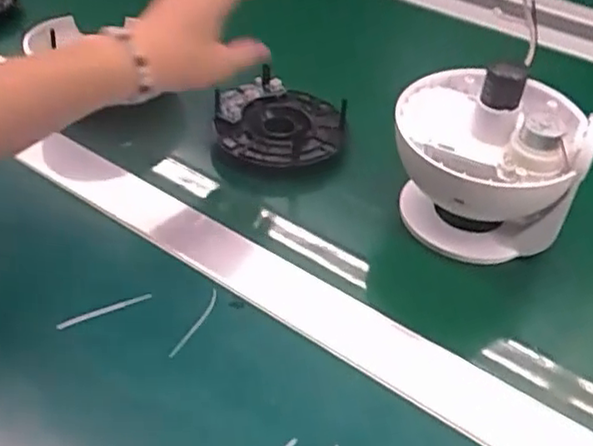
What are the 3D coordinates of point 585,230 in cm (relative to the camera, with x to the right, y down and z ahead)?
(33.1, 0.9, 75.9)

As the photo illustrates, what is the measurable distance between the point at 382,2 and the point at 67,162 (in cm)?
39.3

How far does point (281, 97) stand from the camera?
51.9 cm

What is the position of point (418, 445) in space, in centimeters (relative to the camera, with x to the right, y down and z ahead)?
(5.9, 10.7, 31.8)

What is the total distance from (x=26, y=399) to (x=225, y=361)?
0.463ft

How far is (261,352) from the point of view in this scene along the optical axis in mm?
351

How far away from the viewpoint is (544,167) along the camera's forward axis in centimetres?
37.5

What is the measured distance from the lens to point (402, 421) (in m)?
0.326

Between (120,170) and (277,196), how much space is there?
111 millimetres

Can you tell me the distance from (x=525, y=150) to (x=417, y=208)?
9.6cm

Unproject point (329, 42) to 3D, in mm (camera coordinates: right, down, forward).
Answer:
(38, -209, 761)

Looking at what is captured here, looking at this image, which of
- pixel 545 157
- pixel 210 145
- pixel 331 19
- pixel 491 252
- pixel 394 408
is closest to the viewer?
pixel 394 408

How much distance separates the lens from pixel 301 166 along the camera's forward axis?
1.531 ft

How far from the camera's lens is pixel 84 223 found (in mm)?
423

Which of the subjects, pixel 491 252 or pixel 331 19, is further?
pixel 331 19

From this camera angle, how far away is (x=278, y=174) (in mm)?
469

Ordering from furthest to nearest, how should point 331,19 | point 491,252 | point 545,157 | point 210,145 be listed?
1. point 331,19
2. point 210,145
3. point 491,252
4. point 545,157

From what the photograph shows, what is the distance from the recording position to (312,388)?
1.102 ft

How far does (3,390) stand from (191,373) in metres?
0.142

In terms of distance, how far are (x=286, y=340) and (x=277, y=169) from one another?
150 mm

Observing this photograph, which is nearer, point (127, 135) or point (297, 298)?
point (297, 298)

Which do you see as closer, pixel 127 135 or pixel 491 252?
pixel 491 252

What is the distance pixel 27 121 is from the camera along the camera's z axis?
14.74 inches
